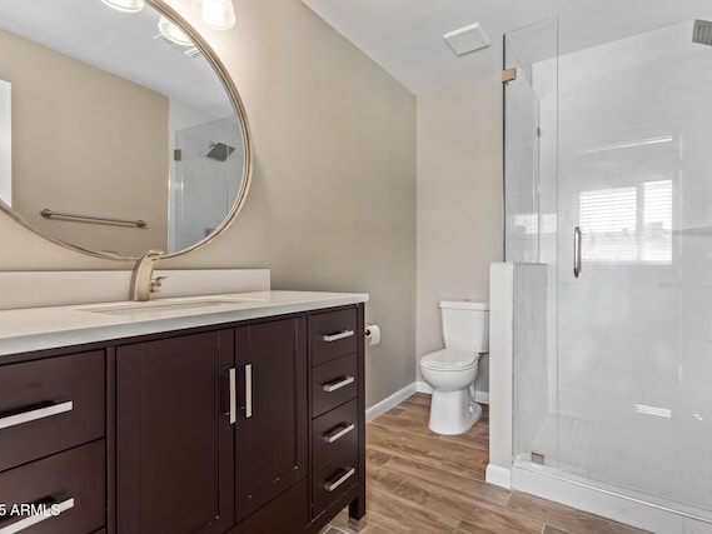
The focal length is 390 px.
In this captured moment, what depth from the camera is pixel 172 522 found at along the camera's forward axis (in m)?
0.91

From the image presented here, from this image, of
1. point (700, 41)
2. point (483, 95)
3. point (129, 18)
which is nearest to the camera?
point (129, 18)

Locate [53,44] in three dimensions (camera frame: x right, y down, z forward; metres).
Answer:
(-0.92, -0.68, 1.22)

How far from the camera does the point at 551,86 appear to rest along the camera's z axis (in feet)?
8.32

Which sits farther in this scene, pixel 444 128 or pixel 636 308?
pixel 444 128

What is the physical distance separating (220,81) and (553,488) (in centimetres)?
227

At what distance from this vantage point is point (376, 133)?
8.84ft

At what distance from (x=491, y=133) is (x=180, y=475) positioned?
2.82 meters

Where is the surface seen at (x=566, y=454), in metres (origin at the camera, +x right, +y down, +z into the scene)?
(1.04, 0.93, 1.88)

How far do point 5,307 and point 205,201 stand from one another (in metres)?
0.73

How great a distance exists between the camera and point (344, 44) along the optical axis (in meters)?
2.39

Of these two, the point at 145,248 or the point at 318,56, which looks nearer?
the point at 145,248

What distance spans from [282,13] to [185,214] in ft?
3.88

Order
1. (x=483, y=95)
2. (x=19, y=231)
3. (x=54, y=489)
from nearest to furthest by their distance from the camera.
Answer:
(x=54, y=489)
(x=19, y=231)
(x=483, y=95)

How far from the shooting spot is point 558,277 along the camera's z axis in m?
2.48

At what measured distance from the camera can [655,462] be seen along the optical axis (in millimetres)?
1825

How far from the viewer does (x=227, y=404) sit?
102 centimetres

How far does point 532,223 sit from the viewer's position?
93.4 inches

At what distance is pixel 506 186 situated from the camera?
218 cm

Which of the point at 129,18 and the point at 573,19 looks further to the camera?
the point at 573,19

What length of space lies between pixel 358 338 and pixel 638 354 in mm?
1783

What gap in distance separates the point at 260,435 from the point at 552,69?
2781mm

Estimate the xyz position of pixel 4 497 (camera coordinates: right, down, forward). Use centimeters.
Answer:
(-59, 39, 68)
